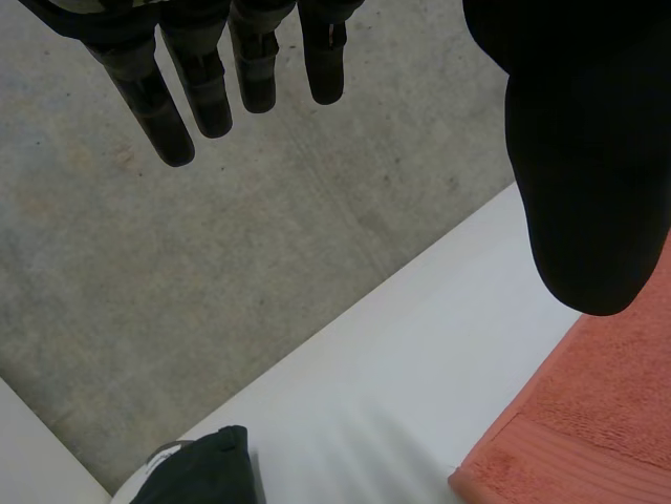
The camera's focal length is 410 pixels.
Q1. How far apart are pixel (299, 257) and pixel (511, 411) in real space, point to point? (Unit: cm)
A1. Approx. 47.0 cm.

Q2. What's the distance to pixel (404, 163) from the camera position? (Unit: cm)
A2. Approx. 76.2 cm.

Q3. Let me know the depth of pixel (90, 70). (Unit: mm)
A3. Approx. 603 mm.

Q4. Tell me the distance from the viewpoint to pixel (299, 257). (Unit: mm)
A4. Approx. 716 mm.

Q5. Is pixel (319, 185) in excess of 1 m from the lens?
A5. No.

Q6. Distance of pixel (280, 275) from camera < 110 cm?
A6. Yes.

